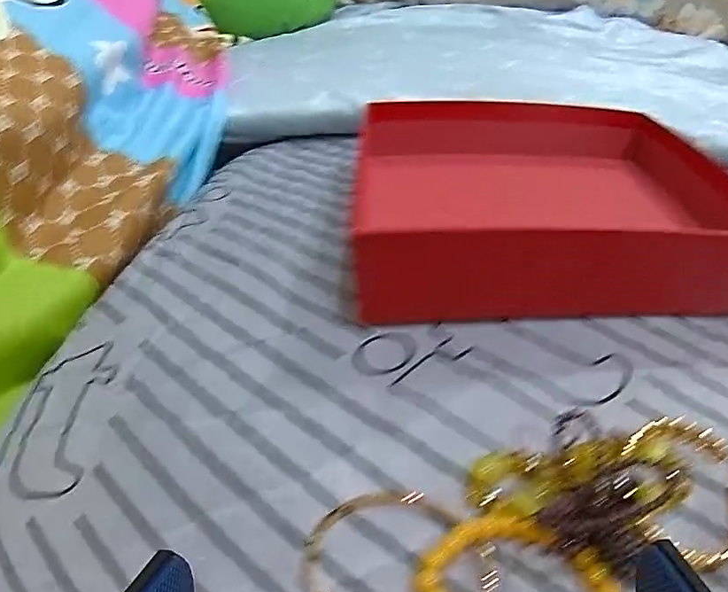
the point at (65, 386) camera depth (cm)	24.0
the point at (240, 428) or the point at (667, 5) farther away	point at (667, 5)
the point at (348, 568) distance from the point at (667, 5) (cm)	132.3
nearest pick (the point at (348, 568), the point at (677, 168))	point at (348, 568)
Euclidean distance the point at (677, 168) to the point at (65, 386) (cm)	43.5
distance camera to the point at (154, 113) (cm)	47.9
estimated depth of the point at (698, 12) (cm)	96.6
